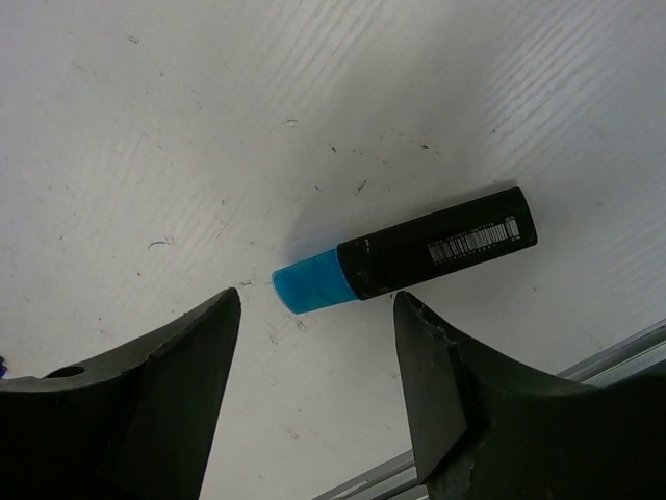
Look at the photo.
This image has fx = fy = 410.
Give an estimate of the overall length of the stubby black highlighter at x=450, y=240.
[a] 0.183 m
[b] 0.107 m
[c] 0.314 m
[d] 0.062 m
[b] 0.107 m
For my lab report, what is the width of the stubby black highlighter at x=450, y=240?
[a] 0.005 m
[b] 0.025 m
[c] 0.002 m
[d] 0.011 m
[b] 0.025 m
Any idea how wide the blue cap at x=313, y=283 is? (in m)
0.022 m
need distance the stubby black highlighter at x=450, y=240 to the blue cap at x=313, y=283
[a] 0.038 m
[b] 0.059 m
[b] 0.059 m
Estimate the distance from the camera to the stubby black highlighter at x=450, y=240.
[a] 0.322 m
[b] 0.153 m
[b] 0.153 m
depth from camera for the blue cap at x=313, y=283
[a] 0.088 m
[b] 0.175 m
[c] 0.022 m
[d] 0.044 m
[b] 0.175 m
